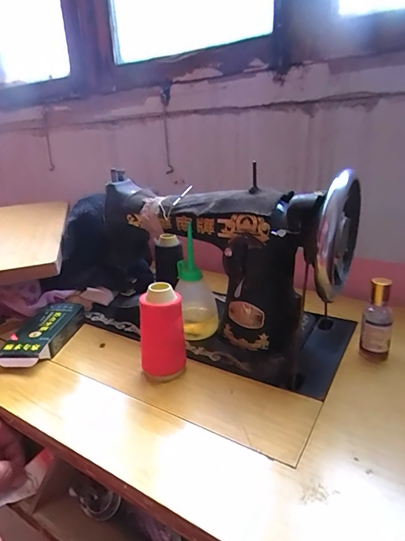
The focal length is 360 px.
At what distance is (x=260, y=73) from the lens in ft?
1.825

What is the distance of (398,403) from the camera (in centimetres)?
35.0

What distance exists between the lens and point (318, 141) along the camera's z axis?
0.534m

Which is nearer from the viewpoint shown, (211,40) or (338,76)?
(338,76)

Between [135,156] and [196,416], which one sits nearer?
[196,416]

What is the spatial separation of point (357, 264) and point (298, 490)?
0.391m

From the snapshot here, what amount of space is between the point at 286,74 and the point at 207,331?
403 mm

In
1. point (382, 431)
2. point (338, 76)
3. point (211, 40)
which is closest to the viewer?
point (382, 431)

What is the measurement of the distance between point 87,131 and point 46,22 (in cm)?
23.2

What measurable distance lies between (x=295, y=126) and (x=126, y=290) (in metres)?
0.371

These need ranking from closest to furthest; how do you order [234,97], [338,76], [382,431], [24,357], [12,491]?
[382,431], [12,491], [24,357], [338,76], [234,97]

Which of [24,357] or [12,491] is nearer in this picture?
[12,491]

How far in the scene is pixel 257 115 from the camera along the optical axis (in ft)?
1.921

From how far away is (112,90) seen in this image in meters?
0.703

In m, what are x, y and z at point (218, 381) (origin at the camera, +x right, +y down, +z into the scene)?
(0.018, 0.123, 0.401)

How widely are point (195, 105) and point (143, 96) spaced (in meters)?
0.113

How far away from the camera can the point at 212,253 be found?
685mm

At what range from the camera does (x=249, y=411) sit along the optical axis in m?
0.353

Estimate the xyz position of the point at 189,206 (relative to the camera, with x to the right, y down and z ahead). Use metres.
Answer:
(-0.017, -0.080, 0.451)

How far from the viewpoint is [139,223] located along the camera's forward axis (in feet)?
1.638

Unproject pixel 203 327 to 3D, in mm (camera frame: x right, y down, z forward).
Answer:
(1, 84, 534)

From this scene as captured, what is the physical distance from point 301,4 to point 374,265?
0.373 metres

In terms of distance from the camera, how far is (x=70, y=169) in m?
0.827
